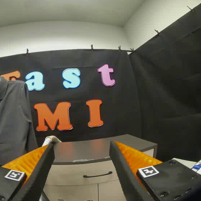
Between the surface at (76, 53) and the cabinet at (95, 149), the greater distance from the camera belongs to the surface at (76, 53).
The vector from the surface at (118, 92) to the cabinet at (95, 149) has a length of 3 feet.
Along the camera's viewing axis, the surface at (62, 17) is 6 feet out.
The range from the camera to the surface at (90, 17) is 7 feet.
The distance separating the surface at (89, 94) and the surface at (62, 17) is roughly 7 feet.
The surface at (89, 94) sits 4 feet from the camera.
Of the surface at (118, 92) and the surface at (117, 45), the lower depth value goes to the surface at (118, 92).
